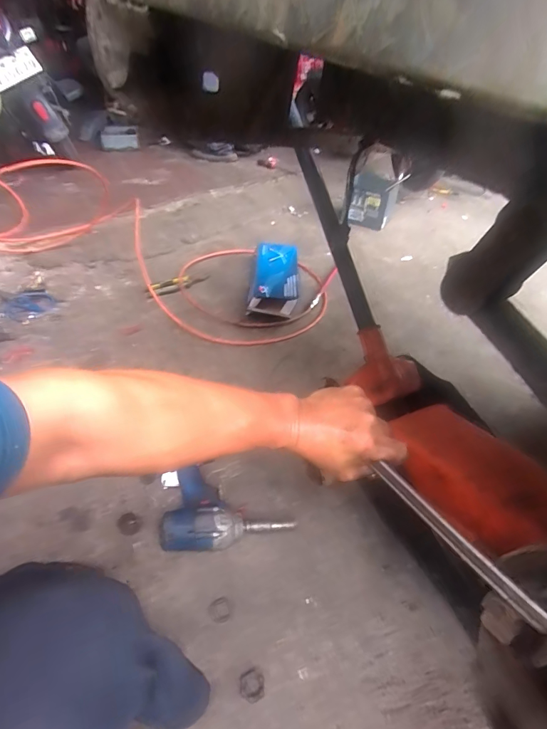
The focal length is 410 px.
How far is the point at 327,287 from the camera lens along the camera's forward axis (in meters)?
1.21

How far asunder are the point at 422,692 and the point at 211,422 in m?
0.48

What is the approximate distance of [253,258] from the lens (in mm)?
1308

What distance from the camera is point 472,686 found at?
52.1cm

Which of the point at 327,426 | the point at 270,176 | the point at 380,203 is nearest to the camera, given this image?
the point at 327,426

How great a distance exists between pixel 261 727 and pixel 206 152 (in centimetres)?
227.6

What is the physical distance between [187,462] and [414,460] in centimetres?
38.7

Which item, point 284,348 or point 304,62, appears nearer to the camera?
point 304,62

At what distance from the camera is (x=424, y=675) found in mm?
526

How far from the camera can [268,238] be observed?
1.50m

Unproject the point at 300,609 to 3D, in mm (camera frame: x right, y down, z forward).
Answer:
(39, 348, 577)

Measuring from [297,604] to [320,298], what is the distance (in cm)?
79.4

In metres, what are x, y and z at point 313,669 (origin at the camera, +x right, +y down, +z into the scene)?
(0.052, 0.395, 0.525)

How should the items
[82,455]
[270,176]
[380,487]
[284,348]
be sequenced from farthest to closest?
[270,176] > [284,348] > [380,487] > [82,455]

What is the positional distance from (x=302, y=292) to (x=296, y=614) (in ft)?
2.74

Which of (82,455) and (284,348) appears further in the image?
(284,348)

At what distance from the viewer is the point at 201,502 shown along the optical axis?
0.63 metres

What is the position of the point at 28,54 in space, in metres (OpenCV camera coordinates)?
(-0.881, -1.117, 1.461)

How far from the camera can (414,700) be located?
50.7 centimetres

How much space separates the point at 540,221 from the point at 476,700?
0.57 meters

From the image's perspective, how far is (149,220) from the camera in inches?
55.85

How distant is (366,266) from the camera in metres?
1.32

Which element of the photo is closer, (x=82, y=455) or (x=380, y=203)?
(x=82, y=455)
